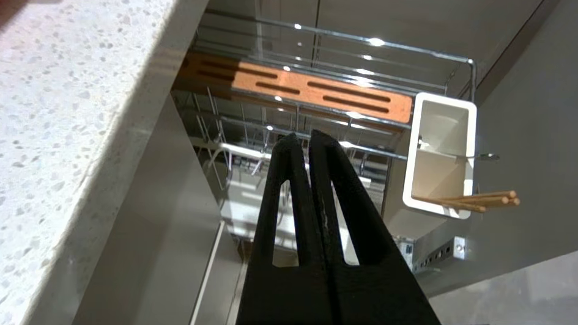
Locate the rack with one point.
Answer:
(369, 43)

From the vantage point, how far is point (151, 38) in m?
0.215

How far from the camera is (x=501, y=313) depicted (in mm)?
960

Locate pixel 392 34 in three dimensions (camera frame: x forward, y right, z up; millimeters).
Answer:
(687, 174, 217)

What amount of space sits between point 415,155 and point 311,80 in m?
0.166

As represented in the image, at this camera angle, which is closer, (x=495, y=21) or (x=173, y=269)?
(x=173, y=269)

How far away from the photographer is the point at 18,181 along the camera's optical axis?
0.175 metres

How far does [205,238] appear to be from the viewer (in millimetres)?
519

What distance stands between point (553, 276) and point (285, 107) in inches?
34.41

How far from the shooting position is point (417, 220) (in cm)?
52.5

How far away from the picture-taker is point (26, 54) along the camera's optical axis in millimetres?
207

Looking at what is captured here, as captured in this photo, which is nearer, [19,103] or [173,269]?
[19,103]

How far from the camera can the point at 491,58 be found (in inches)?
27.29

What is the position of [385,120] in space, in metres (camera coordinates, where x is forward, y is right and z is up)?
(0.519, 0.122, 0.054)

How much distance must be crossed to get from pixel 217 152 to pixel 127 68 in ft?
1.226

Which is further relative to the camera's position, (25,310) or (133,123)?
(133,123)

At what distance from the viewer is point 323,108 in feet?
1.722

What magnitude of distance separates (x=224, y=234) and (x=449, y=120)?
372mm
